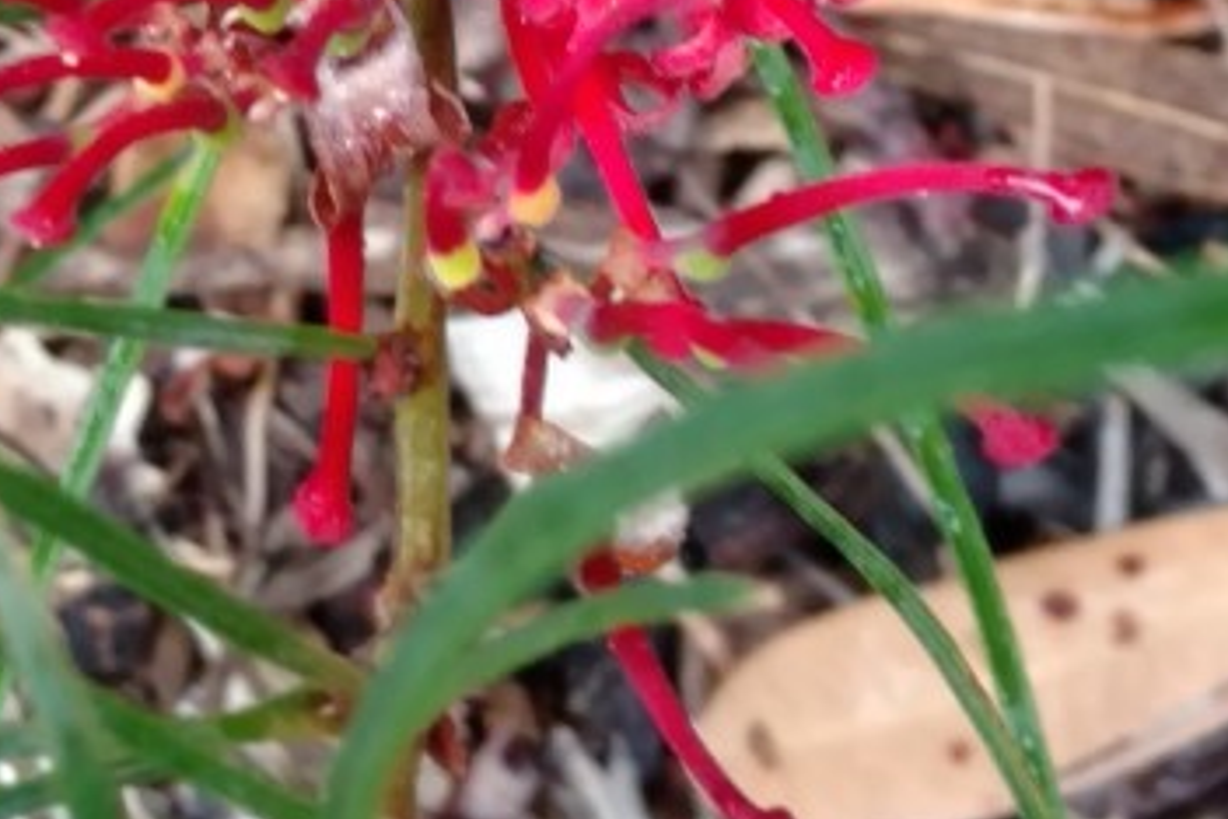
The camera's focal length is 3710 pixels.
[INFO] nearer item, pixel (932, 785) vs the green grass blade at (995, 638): The green grass blade at (995, 638).
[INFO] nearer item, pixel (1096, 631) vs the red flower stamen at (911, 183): The red flower stamen at (911, 183).
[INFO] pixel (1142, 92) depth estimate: 31.3 cm.
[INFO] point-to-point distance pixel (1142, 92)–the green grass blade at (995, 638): 11.7 cm.
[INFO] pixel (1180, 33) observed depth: 31.6 cm.
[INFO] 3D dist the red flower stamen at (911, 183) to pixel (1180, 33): 12.3 cm.
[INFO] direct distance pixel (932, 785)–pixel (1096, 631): 1.9 cm.
